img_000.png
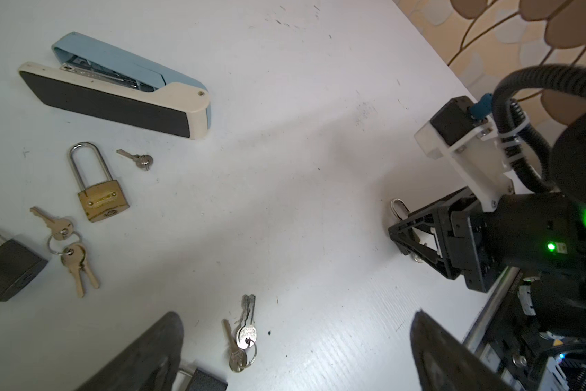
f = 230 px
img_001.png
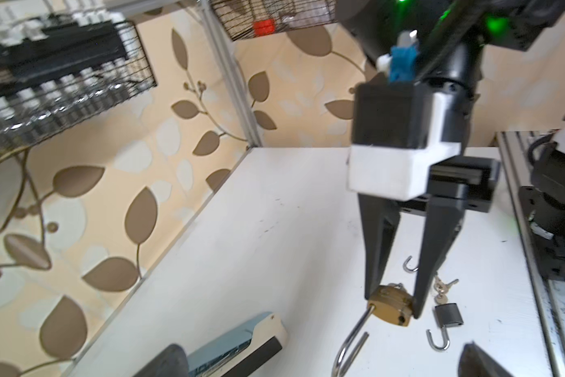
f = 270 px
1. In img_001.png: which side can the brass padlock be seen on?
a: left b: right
b
